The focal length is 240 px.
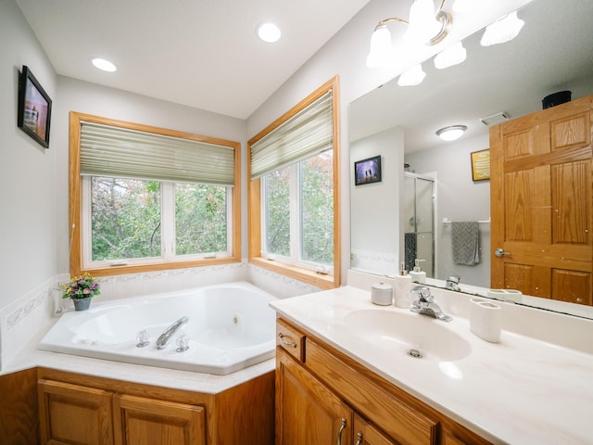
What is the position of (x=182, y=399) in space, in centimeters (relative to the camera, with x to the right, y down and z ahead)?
(-52, 80, 109)

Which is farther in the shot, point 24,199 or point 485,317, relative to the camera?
point 24,199

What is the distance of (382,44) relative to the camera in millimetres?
1121

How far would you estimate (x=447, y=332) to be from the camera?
2.86 ft

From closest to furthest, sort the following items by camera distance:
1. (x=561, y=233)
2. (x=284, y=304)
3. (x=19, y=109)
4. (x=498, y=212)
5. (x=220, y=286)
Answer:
(x=561, y=233) → (x=498, y=212) → (x=284, y=304) → (x=19, y=109) → (x=220, y=286)

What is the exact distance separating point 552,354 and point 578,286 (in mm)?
234

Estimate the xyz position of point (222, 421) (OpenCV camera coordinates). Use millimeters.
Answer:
(-330, 889, 1072)

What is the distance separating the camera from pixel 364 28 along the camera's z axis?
133 cm

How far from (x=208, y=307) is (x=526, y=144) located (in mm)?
2542

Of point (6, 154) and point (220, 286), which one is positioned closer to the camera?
point (6, 154)

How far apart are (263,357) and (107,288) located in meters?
1.71

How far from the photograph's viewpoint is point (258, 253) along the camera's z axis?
2721mm

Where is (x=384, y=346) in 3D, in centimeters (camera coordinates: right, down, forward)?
(36, 51, 98)

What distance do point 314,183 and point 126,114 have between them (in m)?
1.81

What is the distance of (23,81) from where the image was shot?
4.48 ft

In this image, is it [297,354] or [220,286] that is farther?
[220,286]

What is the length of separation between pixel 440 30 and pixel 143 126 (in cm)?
237

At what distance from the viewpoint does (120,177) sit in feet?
7.07

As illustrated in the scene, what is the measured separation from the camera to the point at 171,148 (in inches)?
93.0

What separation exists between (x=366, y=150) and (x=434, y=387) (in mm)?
1145

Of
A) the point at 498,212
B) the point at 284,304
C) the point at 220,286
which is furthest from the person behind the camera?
the point at 220,286

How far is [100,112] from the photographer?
81.4 inches

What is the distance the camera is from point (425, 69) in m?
1.08
